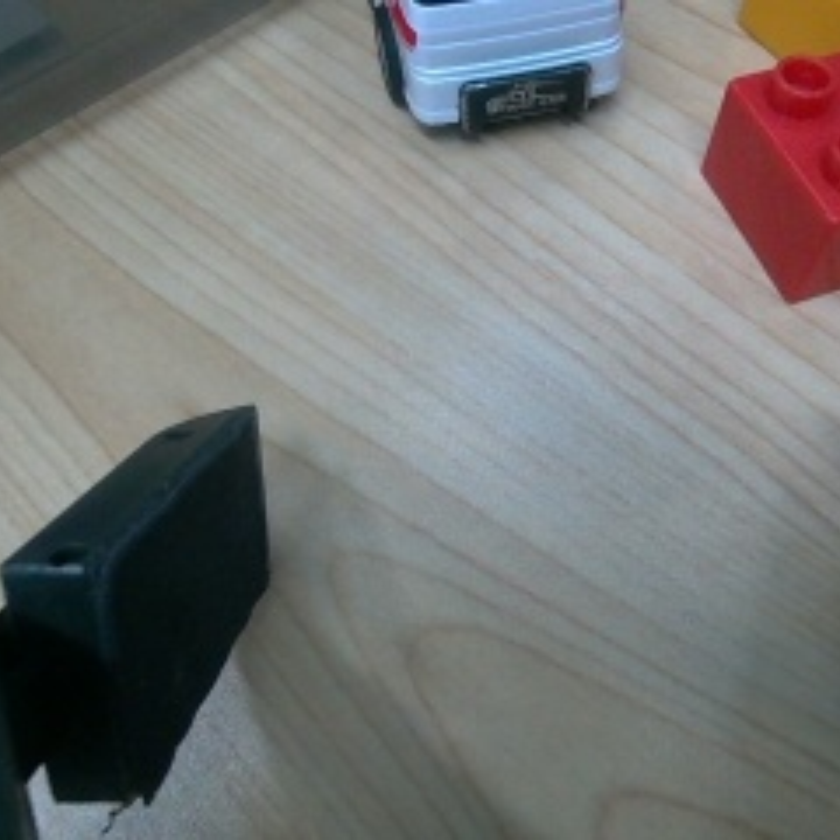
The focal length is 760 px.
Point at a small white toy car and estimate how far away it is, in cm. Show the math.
Location: (491, 61)
Edges: (383, 68), (621, 68)
Apparent span = 621 - 383 = 238 px
True span ≈ 4.2 cm
Distance = focal length · true span / apparent span = 760 · 4.2 / 238 = 13.4 cm
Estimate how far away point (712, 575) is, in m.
0.101
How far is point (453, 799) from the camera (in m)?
0.089
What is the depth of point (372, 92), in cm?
14.4
